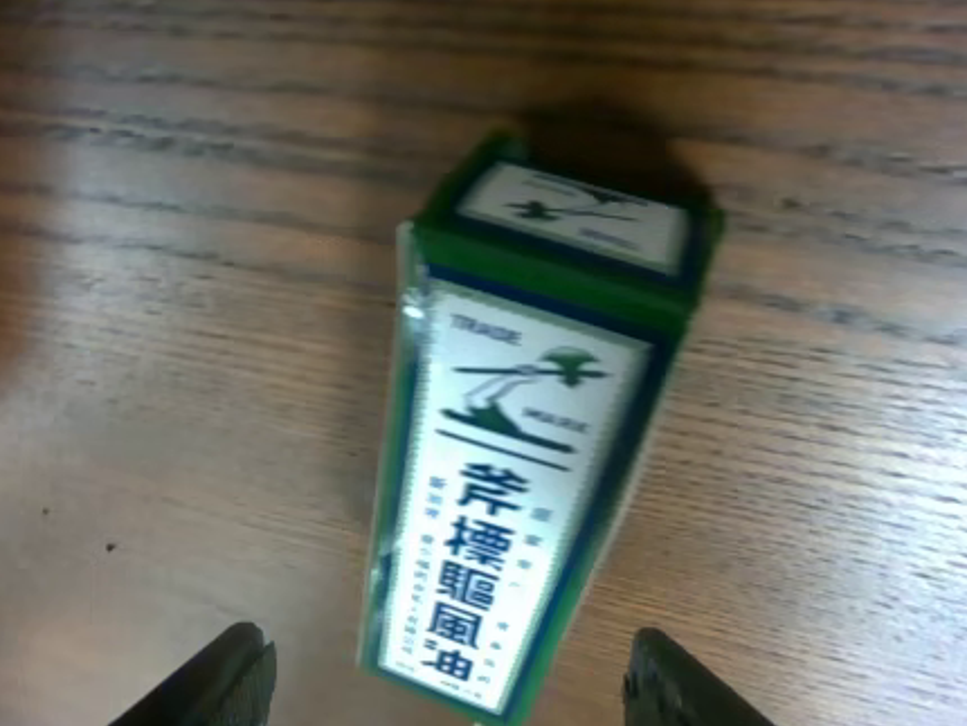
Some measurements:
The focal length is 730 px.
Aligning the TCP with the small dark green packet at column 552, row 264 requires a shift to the right.
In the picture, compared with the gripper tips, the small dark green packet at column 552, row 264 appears higher.
